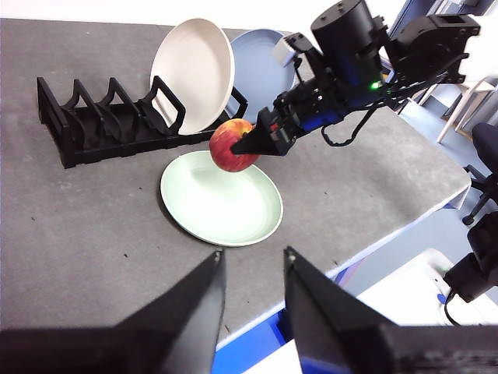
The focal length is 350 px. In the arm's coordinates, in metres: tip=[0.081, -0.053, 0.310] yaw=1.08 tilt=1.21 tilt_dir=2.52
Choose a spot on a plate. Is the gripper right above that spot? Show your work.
Plate: pixel (222, 199)
Where the gripper would land: below the picture
Offset right in the picture ≈ 0.043 m
Offset up in the picture ≈ 0.333 m
Picture right, in the arm's axes = (cos(yaw), sin(yaw)) = (cos(1.08), sin(1.08)) = (0.471, 0.882)
Picture up, in the arm's axes = (-sin(yaw), cos(yaw)) = (-0.882, 0.471)
Move = offset right · picture right + offset up · picture up = 0.043 · (0.471, 0.882) + 0.333 · (-0.882, 0.471) = (-0.273, 0.195) m
Goal = tip + move = (0.081, -0.053) + (-0.273, 0.195) = (-0.192, 0.142) m
Distance to move = √((-0.273)² + 0.195²) = 0.335 m
Lined up (within 0.02 m)? 0.335 ≥ 0.02, so no
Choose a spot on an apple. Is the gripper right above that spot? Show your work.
Apple: pixel (232, 145)
Where the gripper would land: below the picture
Offset right in the picture ≈ 0.029 m
Offset up in the picture ≈ 0.333 m
Picture right, in the arm's axes = (cos(yaw), sin(yaw)) = (cos(1.08), sin(1.08)) = (0.471, 0.882)
Picture up, in the arm's axes = (-sin(yaw), cos(yaw)) = (-0.882, 0.471)
Move = offset right · picture right + offset up · picture up = 0.029 · (0.471, 0.882) + 0.333 · (-0.882, 0.471) = (-0.280, 0.182) m
Goal = tip + move = (0.081, -0.053) + (-0.280, 0.182) = (-0.199, 0.129) m
Distance to move = √((-0.280)² + 0.182²) = 0.334 m
Lined up (within 0.02 m)? 0.334 ≥ 0.02, so no
